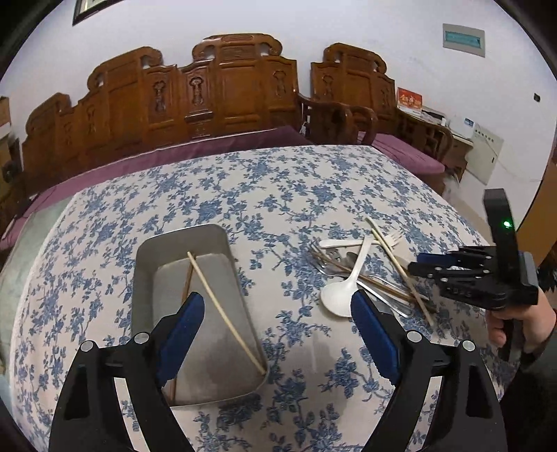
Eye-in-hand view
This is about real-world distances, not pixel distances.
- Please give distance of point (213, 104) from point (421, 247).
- 47.0 inches
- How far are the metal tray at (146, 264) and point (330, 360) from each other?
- 10.0 inches
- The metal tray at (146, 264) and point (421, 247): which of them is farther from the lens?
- point (421, 247)
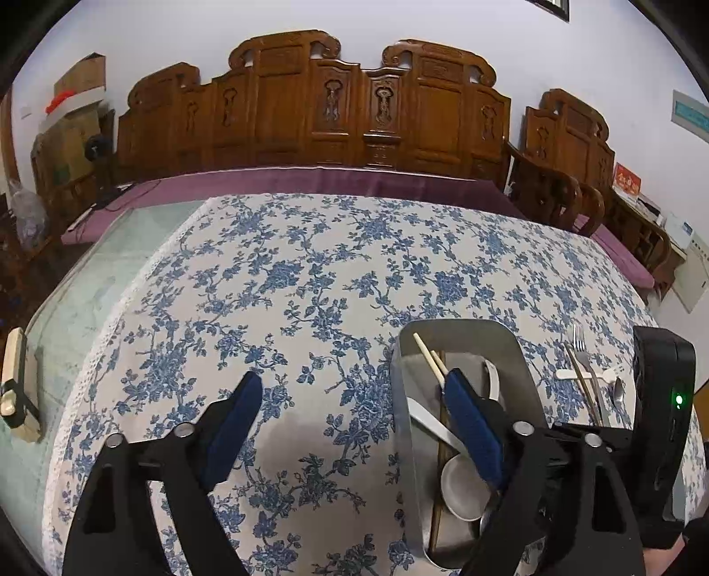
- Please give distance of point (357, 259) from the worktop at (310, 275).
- 2.9 inches
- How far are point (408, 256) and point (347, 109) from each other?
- 36.8 inches
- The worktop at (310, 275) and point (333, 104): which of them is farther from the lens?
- point (333, 104)
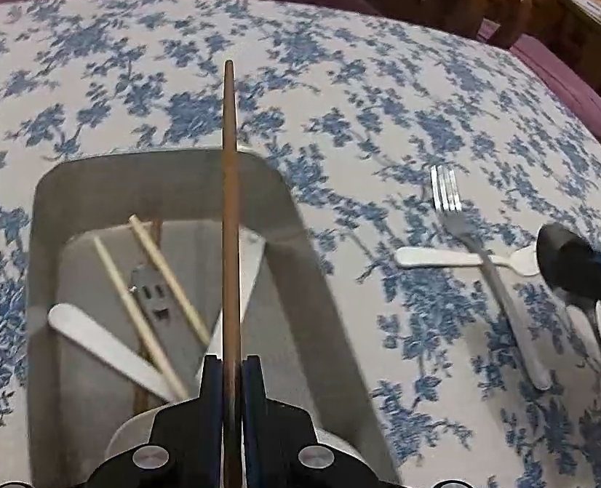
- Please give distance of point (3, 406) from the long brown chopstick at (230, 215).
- 5.4 inches
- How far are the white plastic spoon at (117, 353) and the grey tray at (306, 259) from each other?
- 3.7 inches
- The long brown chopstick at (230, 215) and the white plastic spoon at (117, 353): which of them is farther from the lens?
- the white plastic spoon
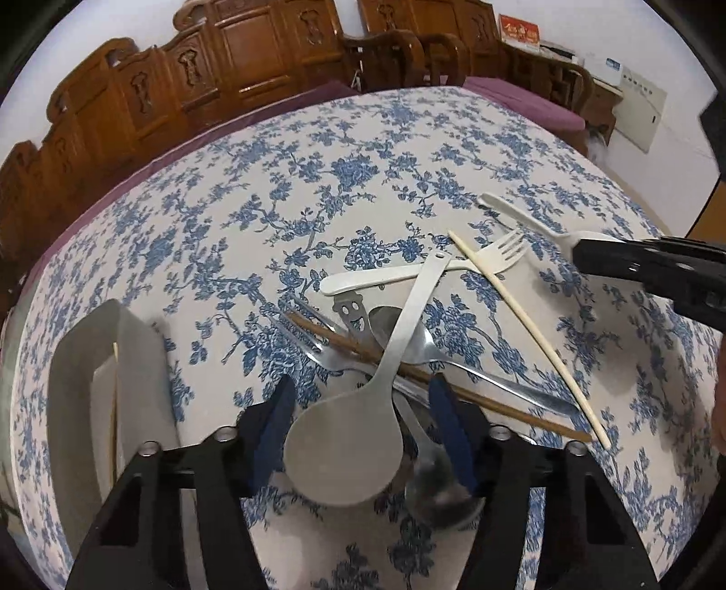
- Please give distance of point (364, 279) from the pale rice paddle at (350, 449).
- 4.4 inches
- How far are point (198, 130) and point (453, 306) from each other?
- 44.9 inches
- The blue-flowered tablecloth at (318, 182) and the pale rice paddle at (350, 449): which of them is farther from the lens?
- the blue-flowered tablecloth
